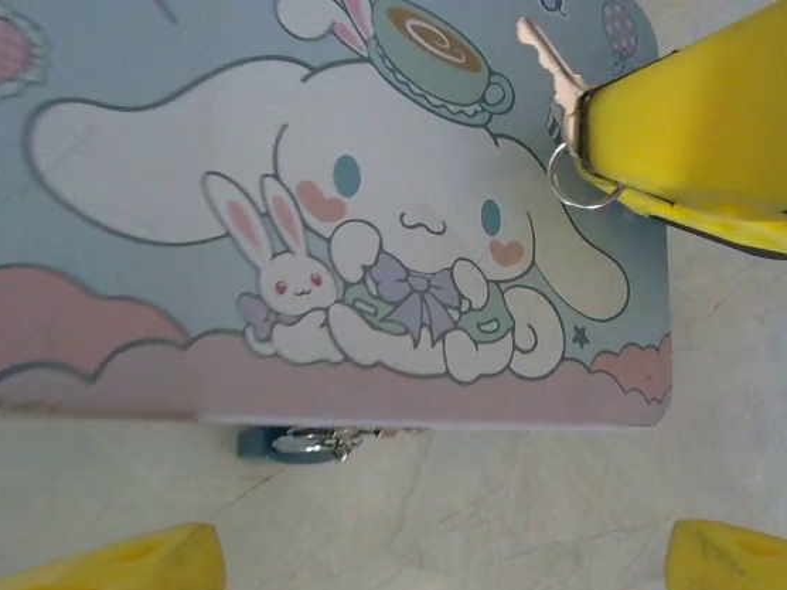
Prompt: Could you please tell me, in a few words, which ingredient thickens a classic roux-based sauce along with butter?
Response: Wheat flour

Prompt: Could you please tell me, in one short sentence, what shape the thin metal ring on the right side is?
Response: The thin metal ring is round.

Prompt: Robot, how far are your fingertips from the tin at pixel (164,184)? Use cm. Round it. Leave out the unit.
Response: 7

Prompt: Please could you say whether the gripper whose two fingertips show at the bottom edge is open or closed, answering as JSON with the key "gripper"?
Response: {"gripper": "open"}

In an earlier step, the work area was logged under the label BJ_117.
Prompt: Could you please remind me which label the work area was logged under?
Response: BJ_117

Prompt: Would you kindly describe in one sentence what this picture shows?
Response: A yellow gripper holds a key over a pastel box decorated with a white long-eared cartoon character and a small rabbit, on a pale marbled surface.

